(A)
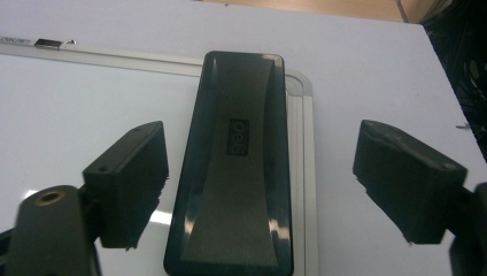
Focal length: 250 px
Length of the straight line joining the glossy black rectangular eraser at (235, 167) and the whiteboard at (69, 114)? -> 4.9 inches.
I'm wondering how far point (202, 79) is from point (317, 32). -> 5.8 inches.
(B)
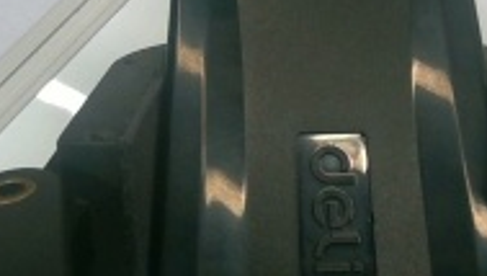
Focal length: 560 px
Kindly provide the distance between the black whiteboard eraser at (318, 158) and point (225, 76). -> 0.7 inches.
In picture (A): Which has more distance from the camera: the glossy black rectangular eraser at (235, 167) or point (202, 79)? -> Point (202, 79).
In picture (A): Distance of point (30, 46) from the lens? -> 7.6 inches.
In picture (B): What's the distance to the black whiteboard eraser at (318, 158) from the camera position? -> 2.8 inches.
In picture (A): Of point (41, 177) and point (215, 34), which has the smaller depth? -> Point (41, 177).
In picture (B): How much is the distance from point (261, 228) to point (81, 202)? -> 0.9 inches.
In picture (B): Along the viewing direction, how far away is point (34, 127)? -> 7.0 inches.
